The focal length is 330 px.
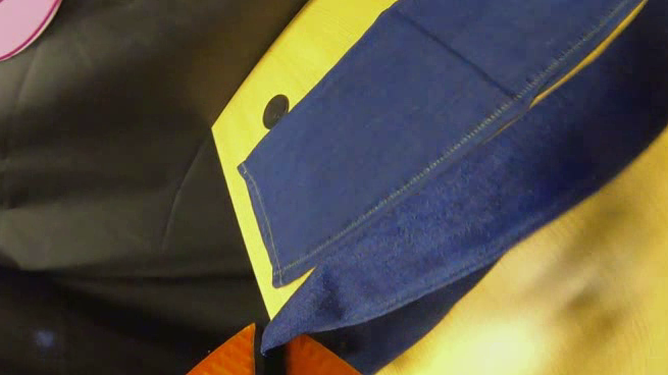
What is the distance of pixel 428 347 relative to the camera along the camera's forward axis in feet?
0.72

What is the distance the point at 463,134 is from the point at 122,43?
0.34 meters

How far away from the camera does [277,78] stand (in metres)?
0.40

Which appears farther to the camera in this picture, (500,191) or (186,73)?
(186,73)

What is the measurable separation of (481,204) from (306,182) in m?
0.18

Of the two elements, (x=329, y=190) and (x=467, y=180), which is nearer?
(x=467, y=180)

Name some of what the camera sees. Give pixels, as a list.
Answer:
- yellow wooden table [600,330]

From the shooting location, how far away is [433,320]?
217mm

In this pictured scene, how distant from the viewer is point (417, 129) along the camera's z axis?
264 millimetres

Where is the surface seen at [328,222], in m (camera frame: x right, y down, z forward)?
(-0.004, 0.038, 0.311)

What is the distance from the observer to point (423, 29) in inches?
10.46

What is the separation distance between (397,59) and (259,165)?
0.22 meters

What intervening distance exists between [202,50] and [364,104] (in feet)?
0.65

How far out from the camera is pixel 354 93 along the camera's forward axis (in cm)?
31.3

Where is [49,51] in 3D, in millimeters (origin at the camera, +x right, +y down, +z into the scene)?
(-270, -160, 202)

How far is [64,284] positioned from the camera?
18.89 inches

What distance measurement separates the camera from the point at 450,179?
0.23m
